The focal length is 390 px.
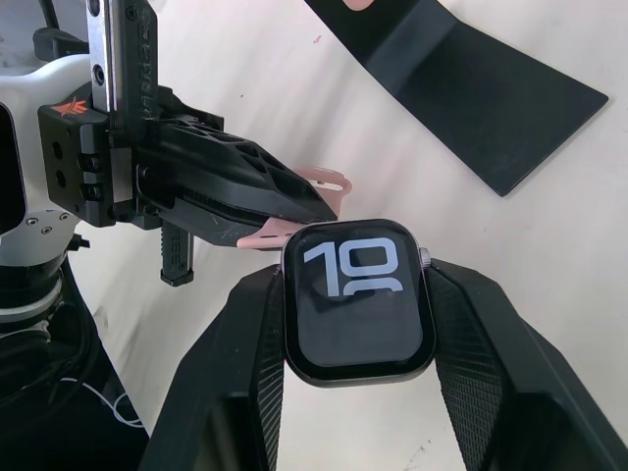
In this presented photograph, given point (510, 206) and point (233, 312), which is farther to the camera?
point (510, 206)

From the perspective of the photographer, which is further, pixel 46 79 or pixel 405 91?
pixel 405 91

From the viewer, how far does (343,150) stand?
9.61 inches

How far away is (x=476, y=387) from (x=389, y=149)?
6.80 inches

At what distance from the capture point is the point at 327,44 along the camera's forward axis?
11.22 inches

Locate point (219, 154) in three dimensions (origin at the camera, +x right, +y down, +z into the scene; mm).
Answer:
(-30, -25, 120)

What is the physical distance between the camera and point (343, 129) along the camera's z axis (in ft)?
0.82

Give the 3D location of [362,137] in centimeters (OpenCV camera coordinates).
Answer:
(2.9, -5.9, 23.7)

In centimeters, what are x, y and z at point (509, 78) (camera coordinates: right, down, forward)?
(9.4, -7.6, 18.4)

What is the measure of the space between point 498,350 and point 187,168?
0.10 meters

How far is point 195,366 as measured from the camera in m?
0.06

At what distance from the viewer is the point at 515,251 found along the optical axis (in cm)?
16.3

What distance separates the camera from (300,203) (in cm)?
11.8

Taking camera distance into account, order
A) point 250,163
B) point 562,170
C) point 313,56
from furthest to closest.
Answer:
point 313,56, point 562,170, point 250,163

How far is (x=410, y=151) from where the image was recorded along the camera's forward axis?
0.21 meters

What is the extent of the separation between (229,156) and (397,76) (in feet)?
0.48

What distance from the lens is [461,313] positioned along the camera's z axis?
74 millimetres

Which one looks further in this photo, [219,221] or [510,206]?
[510,206]

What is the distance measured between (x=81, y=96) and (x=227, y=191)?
7.5 centimetres

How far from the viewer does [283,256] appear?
100 mm

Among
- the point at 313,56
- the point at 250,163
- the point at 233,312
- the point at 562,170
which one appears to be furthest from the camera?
the point at 313,56

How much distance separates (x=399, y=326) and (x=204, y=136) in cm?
8.4

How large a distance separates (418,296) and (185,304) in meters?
0.25
